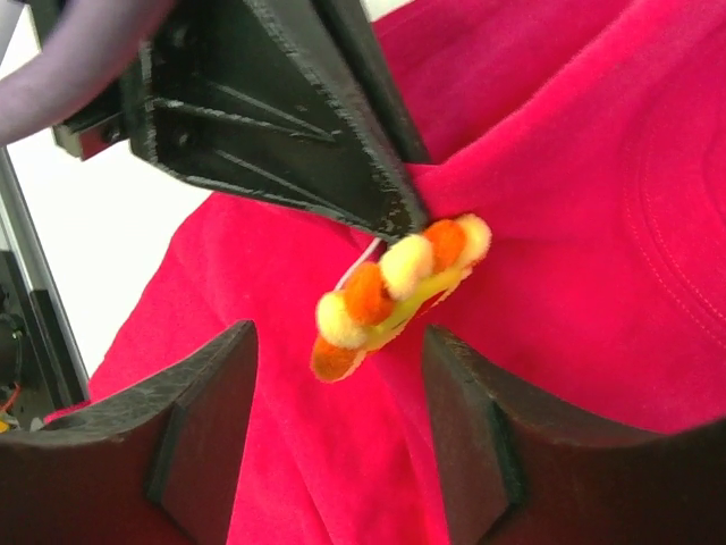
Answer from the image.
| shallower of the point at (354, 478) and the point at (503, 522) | the point at (503, 522) |
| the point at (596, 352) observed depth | 18.2 centimetres |
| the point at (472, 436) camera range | 8.5 centimetres |
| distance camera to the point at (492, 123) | 20.4 centimetres |
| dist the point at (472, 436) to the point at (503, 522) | 1.7 centimetres |
